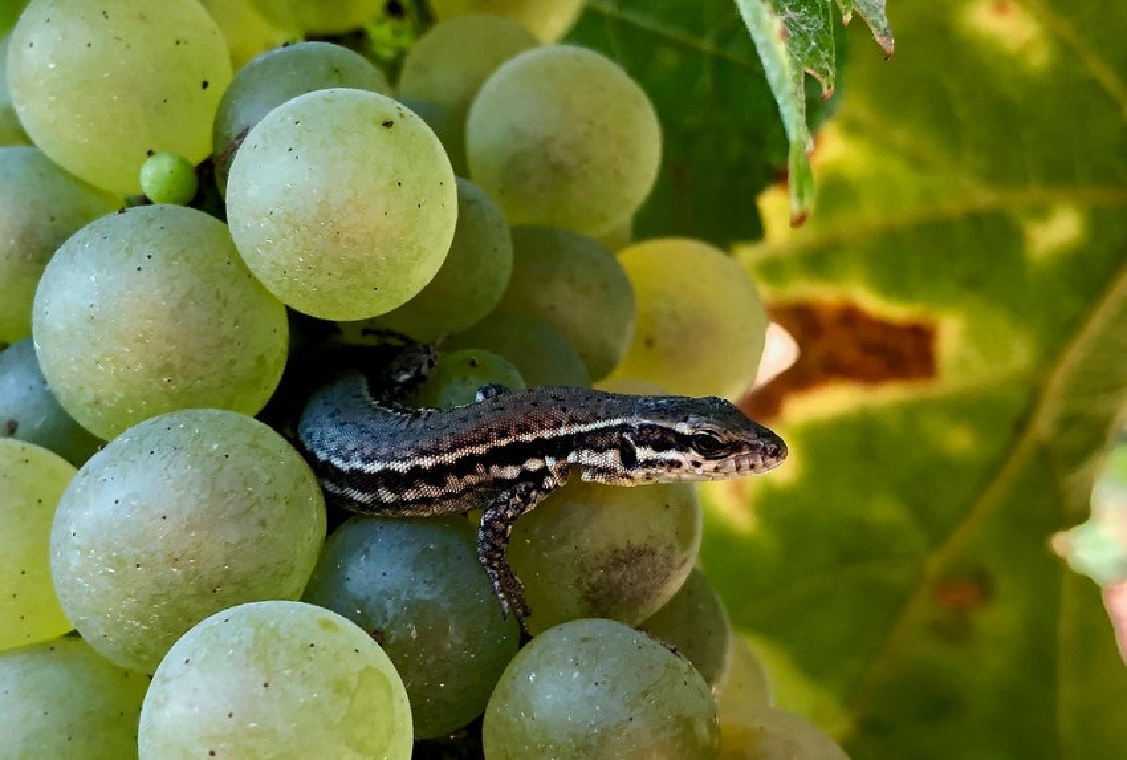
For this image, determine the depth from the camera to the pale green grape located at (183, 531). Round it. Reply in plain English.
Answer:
The pale green grape located at (183, 531) is at a depth of 0.10 m.
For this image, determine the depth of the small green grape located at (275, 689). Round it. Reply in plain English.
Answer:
The small green grape located at (275, 689) is at a depth of 0.10 m.
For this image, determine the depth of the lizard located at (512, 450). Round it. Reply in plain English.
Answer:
The lizard located at (512, 450) is at a depth of 0.13 m.
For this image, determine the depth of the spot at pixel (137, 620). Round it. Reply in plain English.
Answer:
The spot at pixel (137, 620) is at a depth of 0.10 m.
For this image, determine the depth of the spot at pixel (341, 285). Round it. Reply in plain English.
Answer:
The spot at pixel (341, 285) is at a depth of 0.11 m.
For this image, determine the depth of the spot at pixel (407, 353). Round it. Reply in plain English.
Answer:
The spot at pixel (407, 353) is at a depth of 0.13 m.
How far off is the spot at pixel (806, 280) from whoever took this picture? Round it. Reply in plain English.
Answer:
Measured from the camera, the spot at pixel (806, 280) is 0.17 m away.
